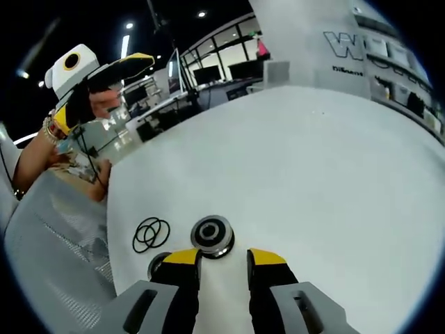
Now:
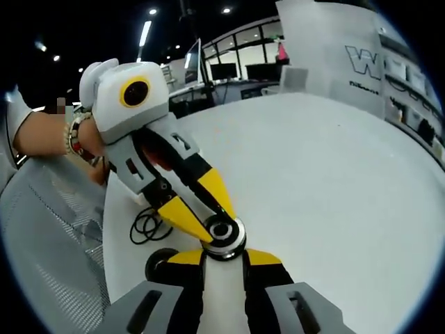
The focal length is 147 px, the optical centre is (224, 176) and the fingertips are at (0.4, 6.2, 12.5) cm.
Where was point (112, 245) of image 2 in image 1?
[117, 257]
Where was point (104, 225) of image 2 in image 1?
[109, 240]
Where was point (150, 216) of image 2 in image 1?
[149, 226]
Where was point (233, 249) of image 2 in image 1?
[223, 246]
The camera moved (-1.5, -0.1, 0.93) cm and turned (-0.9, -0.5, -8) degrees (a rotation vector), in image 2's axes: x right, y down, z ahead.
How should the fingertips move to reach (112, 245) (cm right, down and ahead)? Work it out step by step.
Match in image 1: (117, 257)
Lens distortion: too large to triangulate
Estimated depth: about 13.4 cm
Right of the camera: about -14.6 cm
Down from the camera: about 9.0 cm
From the fingertips = (right, down, depth) - fingertips = (-14.6, 9.0, 13.4) - (0.4, 6.2, 12.5) = (-15.0, 2.8, 0.9) cm
Would the fingertips close on that exact spot? no
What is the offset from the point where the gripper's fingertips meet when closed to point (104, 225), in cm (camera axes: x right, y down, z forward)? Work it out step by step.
Match in image 1: (109, 240)
Lens distortion: too large to triangulate
Estimated depth: about 16.2 cm
Right of the camera: about -18.5 cm
Down from the camera: about 7.5 cm
From the fingertips = (right, down, depth) - fingertips = (-18.5, 7.5, 16.2) - (0.4, 6.2, 12.5) = (-18.9, 1.3, 3.7) cm
Would the fingertips close on that exact spot? no
